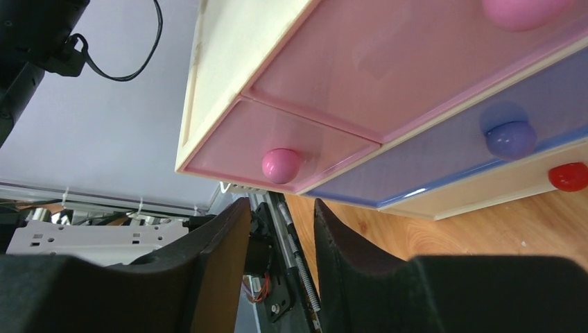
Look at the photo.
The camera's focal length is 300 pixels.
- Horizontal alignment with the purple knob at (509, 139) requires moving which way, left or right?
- Right
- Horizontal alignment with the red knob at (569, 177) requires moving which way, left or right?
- Right
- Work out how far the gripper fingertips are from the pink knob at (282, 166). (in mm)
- 19 mm
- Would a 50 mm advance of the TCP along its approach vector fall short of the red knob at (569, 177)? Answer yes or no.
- No
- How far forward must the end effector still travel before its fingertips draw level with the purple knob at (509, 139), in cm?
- 1.5 cm
